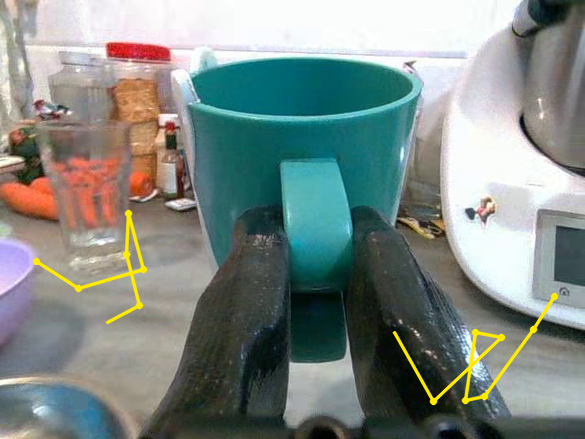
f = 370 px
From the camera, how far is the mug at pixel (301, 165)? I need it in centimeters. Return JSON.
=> {"value_cm": 9.0}
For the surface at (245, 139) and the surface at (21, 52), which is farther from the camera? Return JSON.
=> {"value": "surface at (21, 52)"}
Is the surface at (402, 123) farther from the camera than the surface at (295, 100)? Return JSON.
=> {"value": false}
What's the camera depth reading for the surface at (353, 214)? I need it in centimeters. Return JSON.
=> {"value_cm": 9.1}
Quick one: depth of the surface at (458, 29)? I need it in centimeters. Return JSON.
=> {"value_cm": 55.4}
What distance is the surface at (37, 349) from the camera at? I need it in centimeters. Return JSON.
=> {"value_cm": 26.5}
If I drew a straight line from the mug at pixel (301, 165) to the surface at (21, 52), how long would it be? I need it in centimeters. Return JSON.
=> {"value_cm": 95.0}
